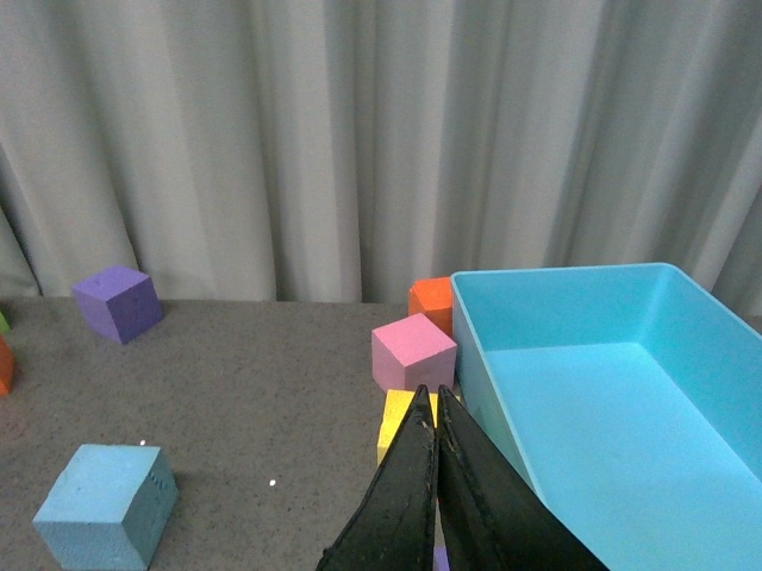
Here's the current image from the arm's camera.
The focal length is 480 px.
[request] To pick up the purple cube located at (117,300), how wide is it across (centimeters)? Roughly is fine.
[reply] 9
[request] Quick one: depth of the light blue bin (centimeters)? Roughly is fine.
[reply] 49
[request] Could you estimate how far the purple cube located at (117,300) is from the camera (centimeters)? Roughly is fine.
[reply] 52
